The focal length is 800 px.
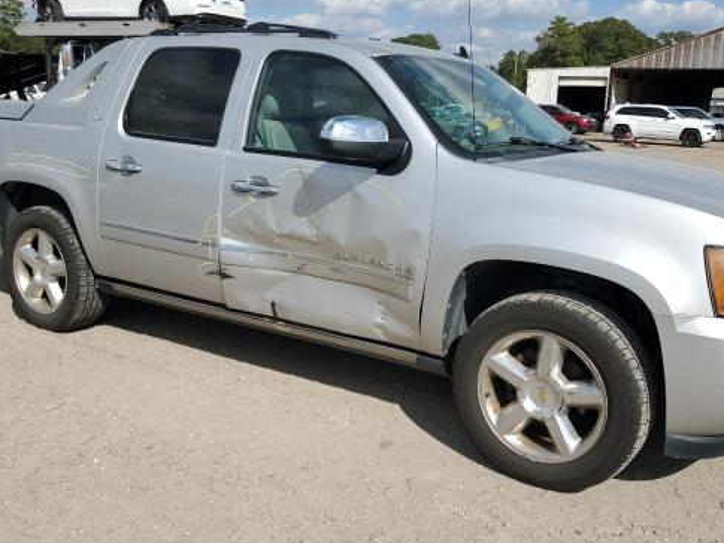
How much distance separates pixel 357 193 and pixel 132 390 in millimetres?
1675

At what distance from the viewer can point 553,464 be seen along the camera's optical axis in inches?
126

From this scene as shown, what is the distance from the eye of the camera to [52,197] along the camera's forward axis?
16.6 feet

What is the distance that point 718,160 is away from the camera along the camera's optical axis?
86.4 feet

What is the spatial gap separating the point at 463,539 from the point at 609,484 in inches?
31.4

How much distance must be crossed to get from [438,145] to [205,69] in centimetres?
153

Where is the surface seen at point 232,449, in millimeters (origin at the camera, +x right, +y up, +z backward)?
(-579, -798, -3596)

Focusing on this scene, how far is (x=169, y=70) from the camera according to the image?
4456 millimetres

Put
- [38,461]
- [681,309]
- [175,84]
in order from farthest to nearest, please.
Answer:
[175,84]
[38,461]
[681,309]

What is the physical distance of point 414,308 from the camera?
11.5 feet

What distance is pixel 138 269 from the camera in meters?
4.52

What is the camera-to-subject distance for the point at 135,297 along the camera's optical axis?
468 cm

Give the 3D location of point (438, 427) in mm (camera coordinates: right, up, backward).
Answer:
(371, -760, -3864)

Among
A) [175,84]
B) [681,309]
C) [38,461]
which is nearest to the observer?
[681,309]

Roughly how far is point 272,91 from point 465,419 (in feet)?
6.14

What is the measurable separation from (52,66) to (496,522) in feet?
39.4

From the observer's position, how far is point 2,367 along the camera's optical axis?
4.56 m

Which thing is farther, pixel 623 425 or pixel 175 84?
pixel 175 84

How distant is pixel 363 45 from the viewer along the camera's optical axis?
395 cm

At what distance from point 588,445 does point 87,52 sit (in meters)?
10.7

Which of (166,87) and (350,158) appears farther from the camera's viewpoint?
(166,87)

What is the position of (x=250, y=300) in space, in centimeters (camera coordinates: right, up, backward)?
(-56, -15, -406)

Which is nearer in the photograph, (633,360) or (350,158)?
(633,360)
